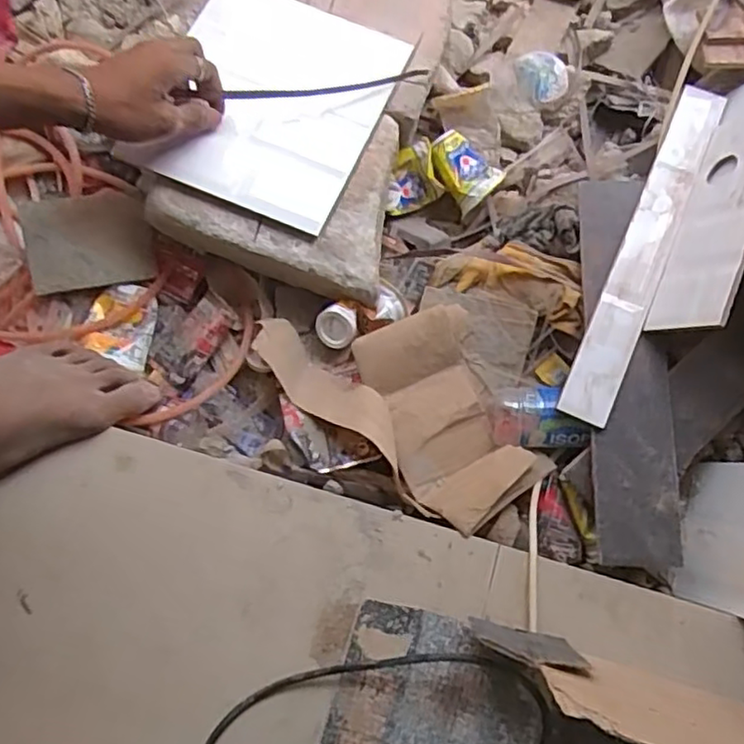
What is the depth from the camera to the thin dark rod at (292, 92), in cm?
66.1
